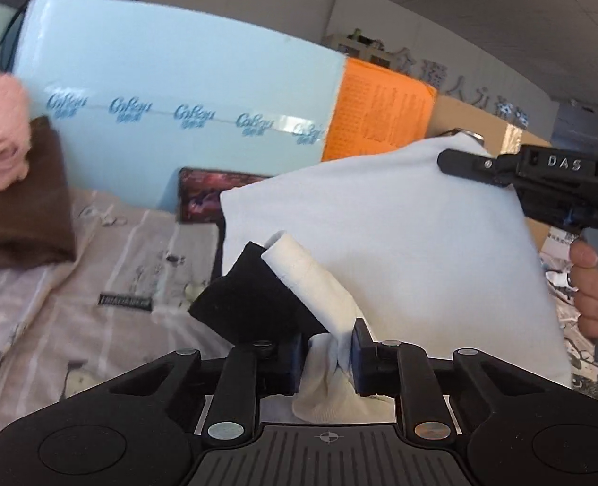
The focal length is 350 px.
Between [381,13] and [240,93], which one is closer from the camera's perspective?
[240,93]

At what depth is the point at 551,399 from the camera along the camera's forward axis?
0.058m

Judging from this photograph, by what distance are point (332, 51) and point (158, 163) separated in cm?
29.6

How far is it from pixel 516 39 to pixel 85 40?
467.1 centimetres

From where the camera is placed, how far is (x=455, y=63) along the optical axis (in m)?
4.036

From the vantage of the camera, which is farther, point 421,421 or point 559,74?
point 559,74

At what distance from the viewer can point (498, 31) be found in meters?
3.239

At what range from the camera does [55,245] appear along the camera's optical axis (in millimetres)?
255

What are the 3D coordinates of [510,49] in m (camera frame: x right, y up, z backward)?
(2.789, 2.629, -3.607)

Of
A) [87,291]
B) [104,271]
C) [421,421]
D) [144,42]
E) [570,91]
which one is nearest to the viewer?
[421,421]

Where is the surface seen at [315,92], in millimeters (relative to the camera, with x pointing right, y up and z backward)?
(21, 222, -490)

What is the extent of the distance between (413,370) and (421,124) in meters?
0.600

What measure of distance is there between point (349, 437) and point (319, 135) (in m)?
0.508

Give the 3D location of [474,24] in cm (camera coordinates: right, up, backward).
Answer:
(209.8, 270.6, -334.4)

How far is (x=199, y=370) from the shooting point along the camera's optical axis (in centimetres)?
9.1

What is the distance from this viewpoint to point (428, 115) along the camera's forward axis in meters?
0.588

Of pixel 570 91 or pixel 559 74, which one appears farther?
pixel 570 91

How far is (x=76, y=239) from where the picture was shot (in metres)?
0.304

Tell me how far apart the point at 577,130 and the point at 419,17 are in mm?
3500

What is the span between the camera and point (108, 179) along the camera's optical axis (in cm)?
40.7

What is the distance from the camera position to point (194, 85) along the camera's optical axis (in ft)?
1.344

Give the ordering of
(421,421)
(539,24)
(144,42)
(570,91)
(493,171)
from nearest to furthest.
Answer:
1. (421,421)
2. (493,171)
3. (144,42)
4. (539,24)
5. (570,91)

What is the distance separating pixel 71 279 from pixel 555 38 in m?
4.437
